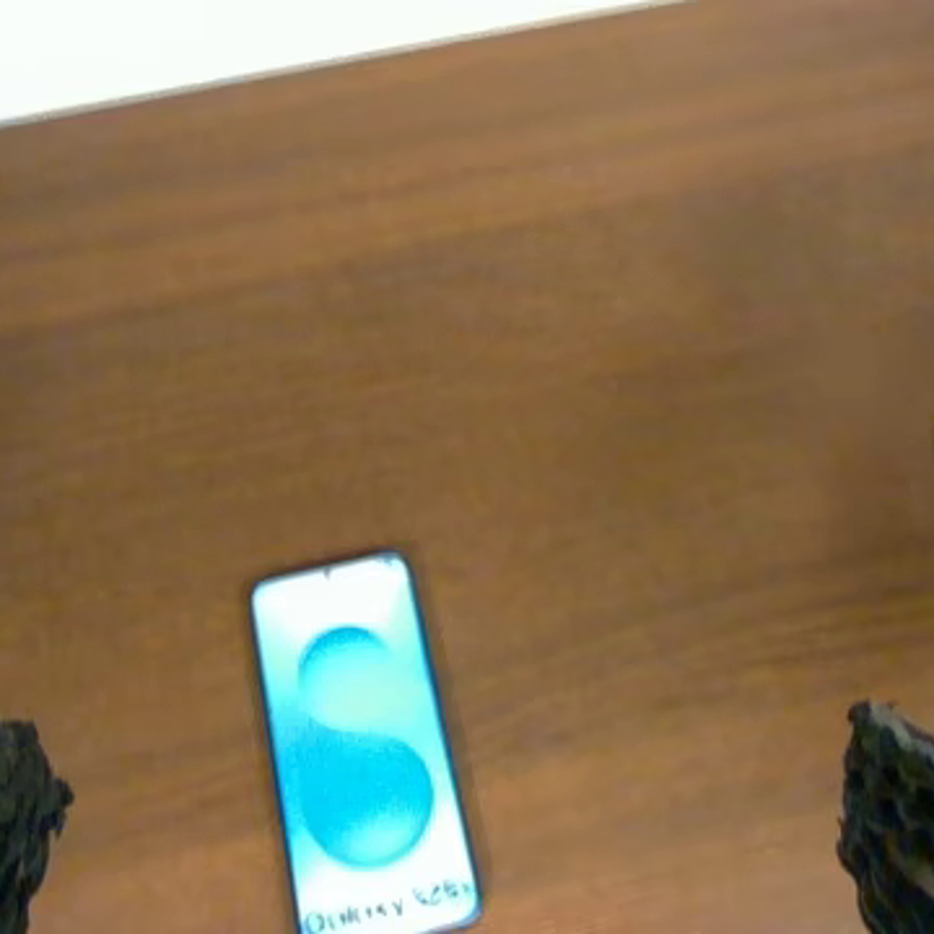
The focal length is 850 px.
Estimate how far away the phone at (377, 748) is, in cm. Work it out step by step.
Physical span ≈ 7.4 cm
Endpoints: (277, 767), (445, 736)
Span in pixels = √((445 − 277)² + (767 − 736)²) = 171 px
Depth = focal length × physical span ÷ span in pixels = 850 × 7.4 ÷ 171 = 36.8 cm
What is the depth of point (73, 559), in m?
0.406
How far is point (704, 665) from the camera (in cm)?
38.0
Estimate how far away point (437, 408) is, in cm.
43.6
